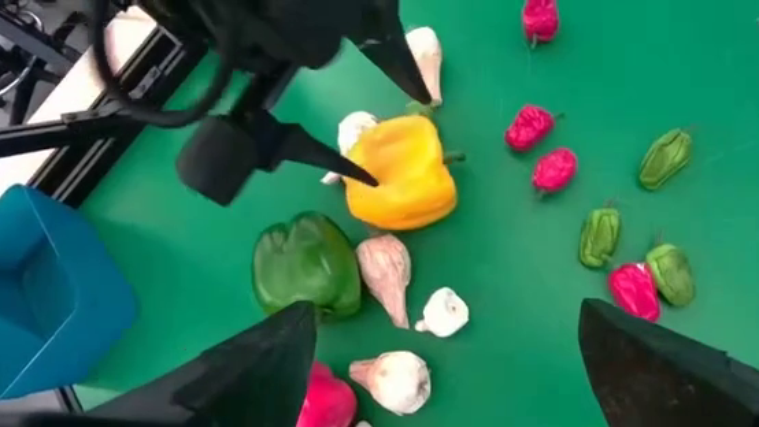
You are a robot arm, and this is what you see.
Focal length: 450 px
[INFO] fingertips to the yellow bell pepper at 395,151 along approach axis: 0.21 metres
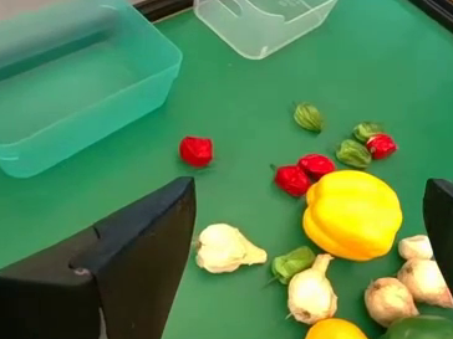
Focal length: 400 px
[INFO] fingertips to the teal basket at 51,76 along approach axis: 0.31 metres
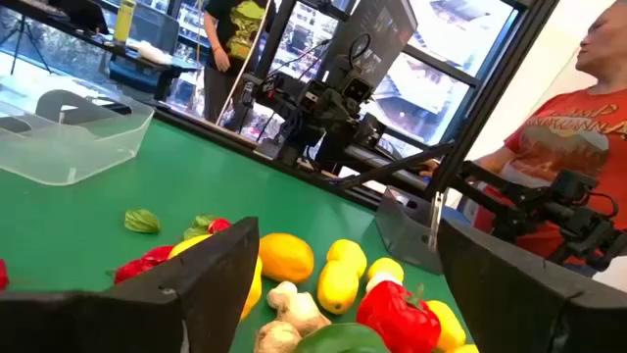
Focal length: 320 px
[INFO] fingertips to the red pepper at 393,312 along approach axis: 0.14 metres
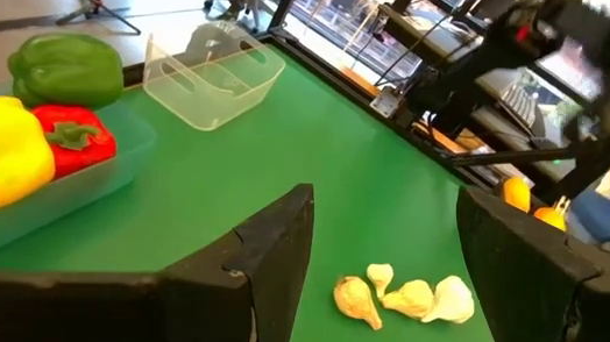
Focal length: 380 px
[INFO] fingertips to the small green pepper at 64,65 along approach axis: 0.24 metres
